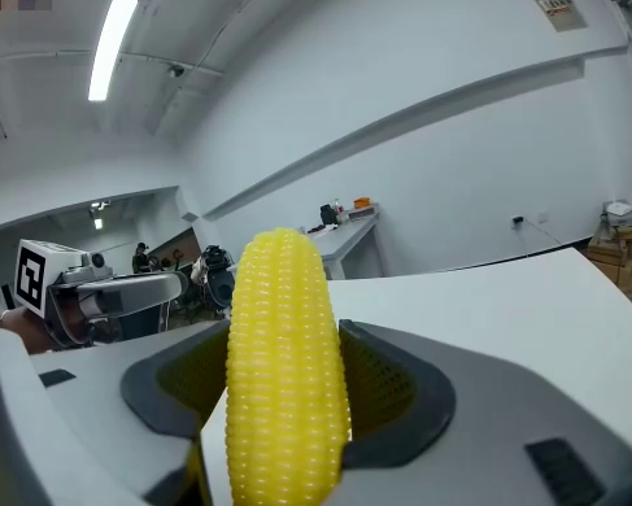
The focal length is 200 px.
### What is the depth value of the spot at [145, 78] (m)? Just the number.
1.25

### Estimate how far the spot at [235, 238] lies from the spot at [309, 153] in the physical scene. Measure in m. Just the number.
1.84

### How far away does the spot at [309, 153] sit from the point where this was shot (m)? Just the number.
1.72

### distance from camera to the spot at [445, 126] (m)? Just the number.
1.20

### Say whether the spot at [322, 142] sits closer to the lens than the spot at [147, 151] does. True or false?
true

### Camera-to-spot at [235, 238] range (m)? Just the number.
2.89

